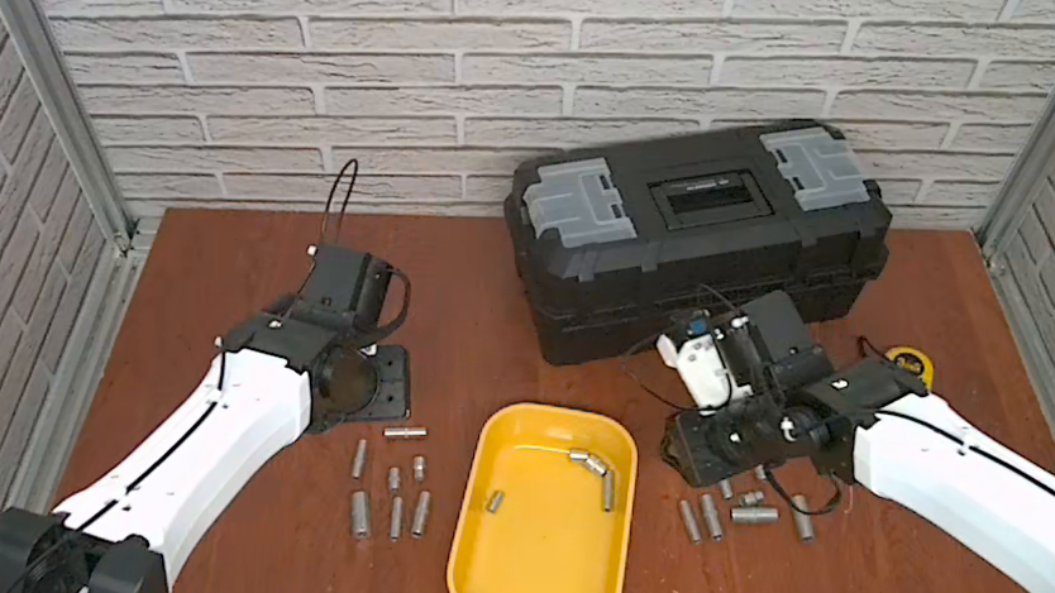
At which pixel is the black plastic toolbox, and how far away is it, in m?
(616, 248), 0.974 m
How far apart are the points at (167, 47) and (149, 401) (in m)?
0.41
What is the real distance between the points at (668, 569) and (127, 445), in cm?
60.8
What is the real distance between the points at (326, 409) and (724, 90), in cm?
69.9
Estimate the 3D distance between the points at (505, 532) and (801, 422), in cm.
42.1
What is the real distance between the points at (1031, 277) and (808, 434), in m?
0.76
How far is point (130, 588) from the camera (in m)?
0.44
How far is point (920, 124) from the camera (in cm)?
115.4
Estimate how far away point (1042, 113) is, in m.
1.12
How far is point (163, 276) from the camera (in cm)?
118.4
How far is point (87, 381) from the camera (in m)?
1.09
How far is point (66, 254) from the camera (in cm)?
114.5
